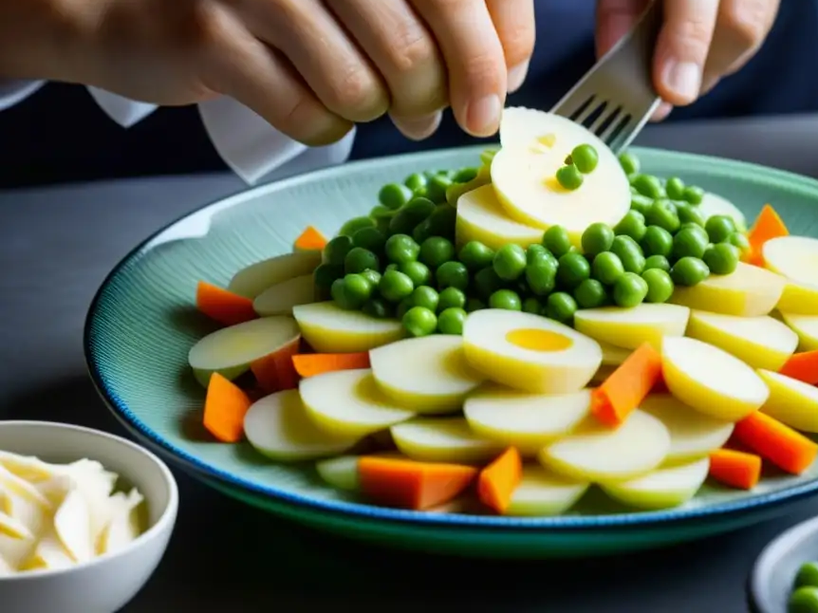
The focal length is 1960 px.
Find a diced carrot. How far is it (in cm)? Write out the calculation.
Pixel: (412, 481)
Edges: (358, 479), (472, 483)
Span in the image = √((472 - 358)² + (483 - 479)²) = 114 px
Actual span ≈ 3.9 cm
Distance from the camera = focal length × actual span / span in the image = 1960 × 3.9 / 114 = 67.1 cm
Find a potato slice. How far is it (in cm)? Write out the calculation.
Pixel: (529, 352)
Edges: (462, 334), (597, 368)
Span in the image = √((597 - 462)² + (368 - 334)²) = 139 px
Actual span ≈ 5.0 cm
Distance from the camera = focal length × actual span / span in the image = 1960 × 5.0 / 139 = 70.5 cm
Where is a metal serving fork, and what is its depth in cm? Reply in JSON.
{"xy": [618, 85], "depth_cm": 86.4}
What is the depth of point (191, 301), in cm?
84.0
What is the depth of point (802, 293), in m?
0.778
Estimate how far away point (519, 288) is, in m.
0.762
